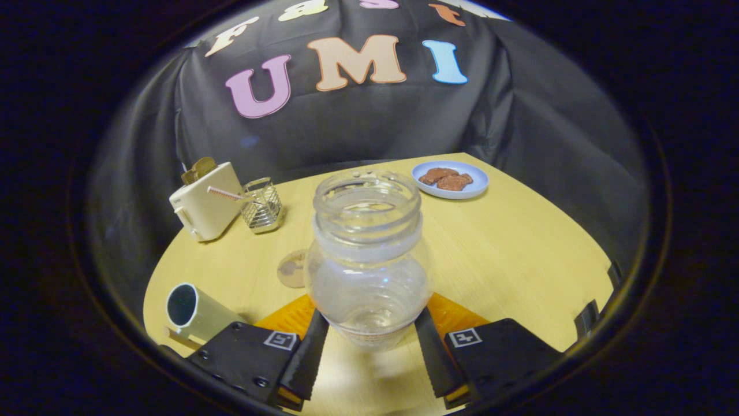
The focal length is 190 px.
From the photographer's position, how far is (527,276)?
0.623ft

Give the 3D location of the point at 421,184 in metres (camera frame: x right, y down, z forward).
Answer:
(0.103, -0.079, 0.408)

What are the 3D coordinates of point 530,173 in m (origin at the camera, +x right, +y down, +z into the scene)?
(0.731, -0.227, 0.645)

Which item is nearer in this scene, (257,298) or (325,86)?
(257,298)

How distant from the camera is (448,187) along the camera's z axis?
0.396m

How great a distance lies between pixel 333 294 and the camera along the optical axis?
8.4cm

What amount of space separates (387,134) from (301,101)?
1.262 ft

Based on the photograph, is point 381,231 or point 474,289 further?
point 474,289

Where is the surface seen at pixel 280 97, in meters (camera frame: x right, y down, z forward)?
(-0.374, -0.538, 0.541)

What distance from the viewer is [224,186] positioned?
40.4 cm

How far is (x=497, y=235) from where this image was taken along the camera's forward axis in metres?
0.271

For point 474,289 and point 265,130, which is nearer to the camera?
point 474,289

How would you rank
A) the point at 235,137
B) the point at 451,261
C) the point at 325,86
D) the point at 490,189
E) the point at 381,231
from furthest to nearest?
the point at 235,137 > the point at 325,86 > the point at 490,189 > the point at 451,261 > the point at 381,231

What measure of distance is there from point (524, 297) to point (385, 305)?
0.218 m

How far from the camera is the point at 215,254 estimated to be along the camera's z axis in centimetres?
31.0

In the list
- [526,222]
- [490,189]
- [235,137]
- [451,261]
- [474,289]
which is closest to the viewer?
[474,289]

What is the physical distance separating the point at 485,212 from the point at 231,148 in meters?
0.994

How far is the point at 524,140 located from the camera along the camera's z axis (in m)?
0.596

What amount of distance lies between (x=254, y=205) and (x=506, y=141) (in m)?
0.976

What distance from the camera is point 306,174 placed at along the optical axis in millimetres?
772

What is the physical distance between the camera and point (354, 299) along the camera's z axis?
83mm

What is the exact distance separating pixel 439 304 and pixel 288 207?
0.441 meters

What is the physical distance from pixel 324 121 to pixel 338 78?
0.698ft
